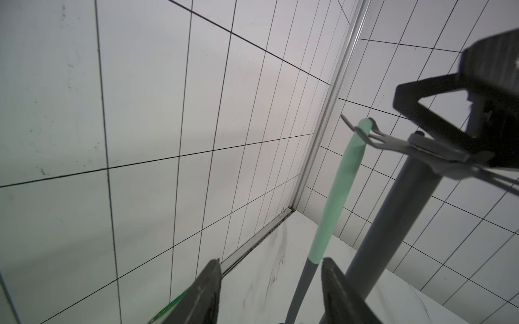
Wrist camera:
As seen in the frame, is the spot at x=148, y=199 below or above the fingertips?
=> above
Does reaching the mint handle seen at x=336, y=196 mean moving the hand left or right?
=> right
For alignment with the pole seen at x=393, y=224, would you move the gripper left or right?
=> right
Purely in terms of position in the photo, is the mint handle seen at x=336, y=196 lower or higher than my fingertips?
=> higher
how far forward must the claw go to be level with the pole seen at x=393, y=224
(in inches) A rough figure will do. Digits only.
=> 1
